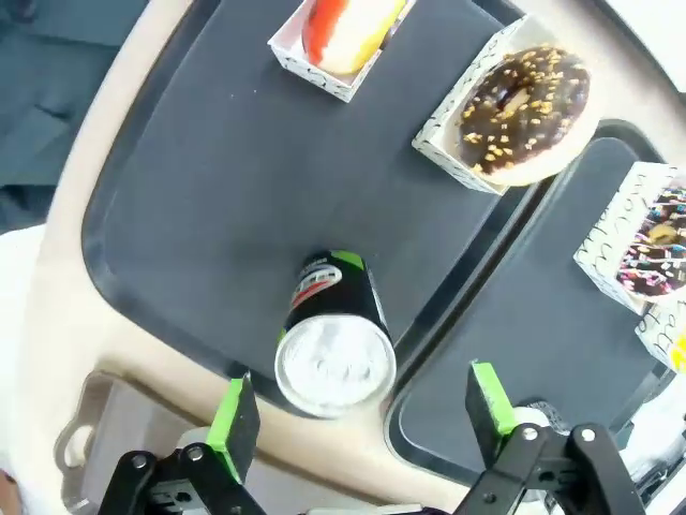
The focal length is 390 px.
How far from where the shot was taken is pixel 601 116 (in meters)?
0.241

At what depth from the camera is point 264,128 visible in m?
0.234

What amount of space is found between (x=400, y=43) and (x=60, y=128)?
0.262 metres

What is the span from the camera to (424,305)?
27.8 cm

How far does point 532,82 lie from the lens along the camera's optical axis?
0.165 metres

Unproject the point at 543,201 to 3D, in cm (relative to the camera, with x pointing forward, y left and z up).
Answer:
(25.6, -14.2, 5.6)

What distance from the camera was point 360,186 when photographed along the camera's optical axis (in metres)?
0.249

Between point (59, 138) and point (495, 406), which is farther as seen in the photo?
point (59, 138)

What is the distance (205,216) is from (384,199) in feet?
0.400

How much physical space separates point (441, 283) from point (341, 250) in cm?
7.6

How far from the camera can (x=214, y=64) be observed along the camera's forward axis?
0.218 meters

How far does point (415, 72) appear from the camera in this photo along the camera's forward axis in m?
0.227

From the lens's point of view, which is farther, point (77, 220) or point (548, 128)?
point (77, 220)

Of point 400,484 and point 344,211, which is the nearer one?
point 344,211

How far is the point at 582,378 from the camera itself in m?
0.312

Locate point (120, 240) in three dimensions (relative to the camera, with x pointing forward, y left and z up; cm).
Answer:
(25.1, 16.9, 2.7)

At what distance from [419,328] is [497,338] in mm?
67
